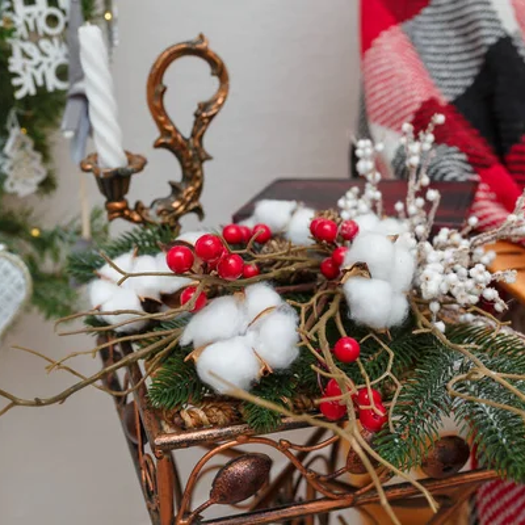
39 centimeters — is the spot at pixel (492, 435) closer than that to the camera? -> No
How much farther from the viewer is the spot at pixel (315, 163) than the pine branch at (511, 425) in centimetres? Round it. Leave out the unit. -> 67
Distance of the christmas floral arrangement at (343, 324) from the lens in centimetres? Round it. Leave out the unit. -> 66
